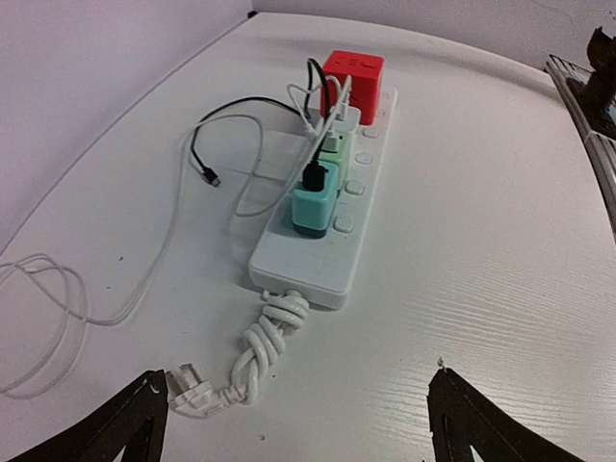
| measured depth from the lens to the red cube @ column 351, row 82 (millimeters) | 306 |
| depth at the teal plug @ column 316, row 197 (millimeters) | 226 |
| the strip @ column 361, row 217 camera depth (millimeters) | 270 |
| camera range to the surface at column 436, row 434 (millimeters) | 83 |
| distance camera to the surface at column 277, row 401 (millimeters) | 209 |
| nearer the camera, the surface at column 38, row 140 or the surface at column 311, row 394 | surface at column 311, row 394 |
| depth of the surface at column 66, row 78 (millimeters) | 337 |
